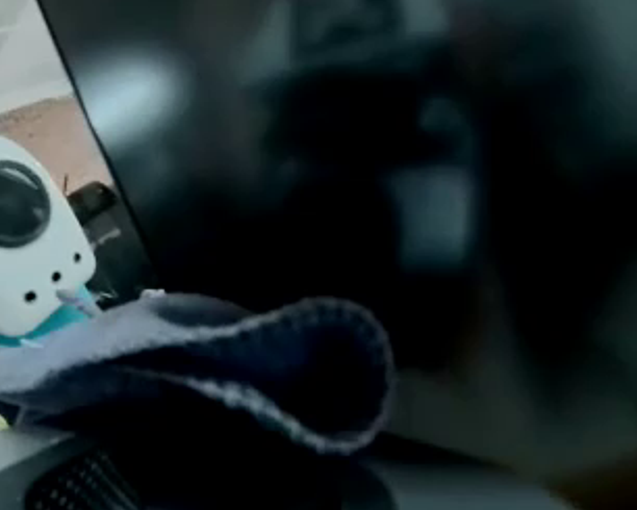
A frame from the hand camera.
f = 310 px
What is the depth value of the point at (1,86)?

202.5 centimetres

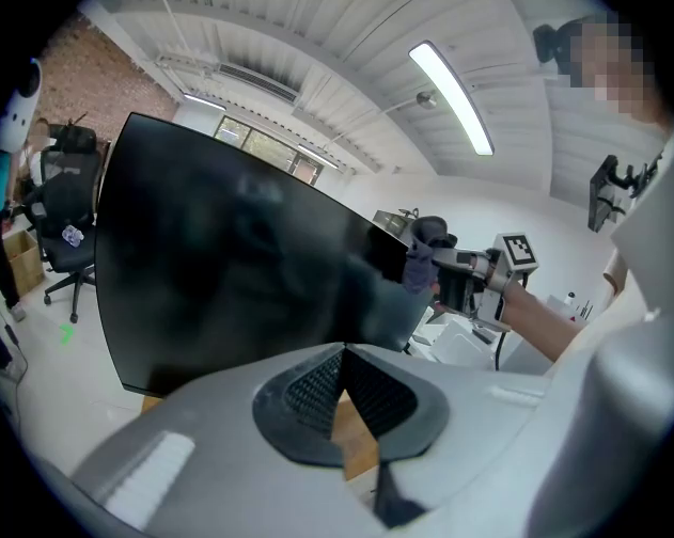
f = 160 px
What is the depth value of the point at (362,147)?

305.7 centimetres

